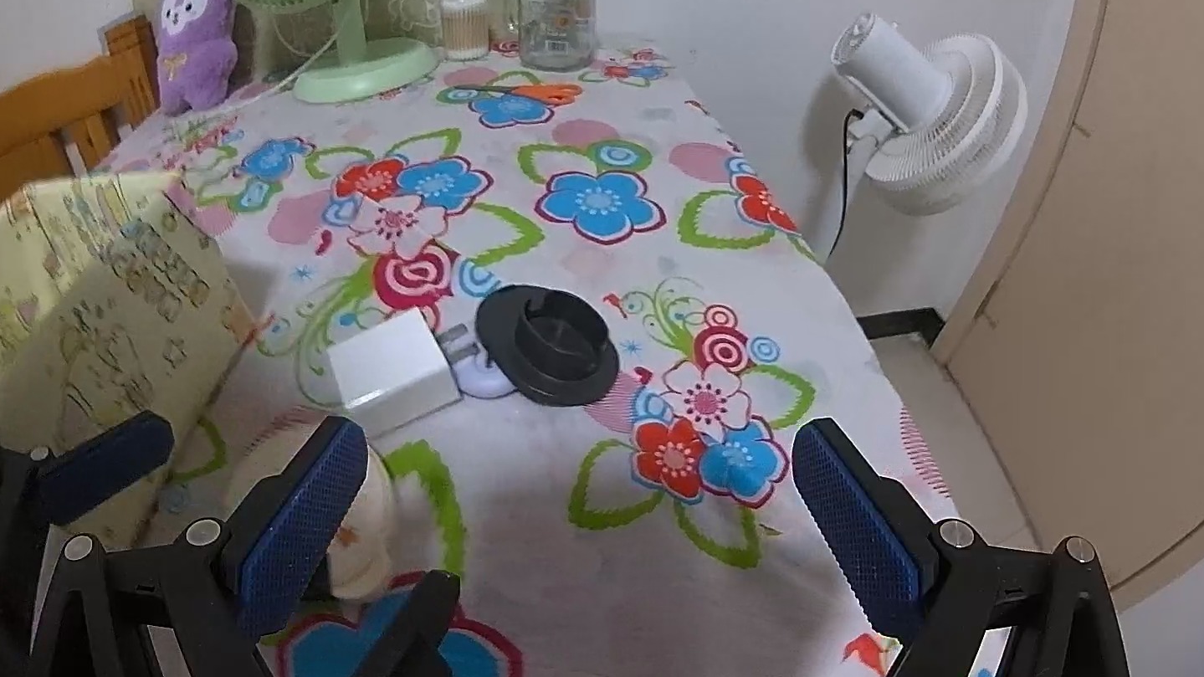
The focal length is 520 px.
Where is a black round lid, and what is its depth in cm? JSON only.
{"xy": [551, 346], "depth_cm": 20.2}
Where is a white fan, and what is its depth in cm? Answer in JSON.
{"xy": [942, 123], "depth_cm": 50.7}
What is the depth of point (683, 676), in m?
0.13
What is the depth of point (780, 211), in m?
0.33
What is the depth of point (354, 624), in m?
0.14
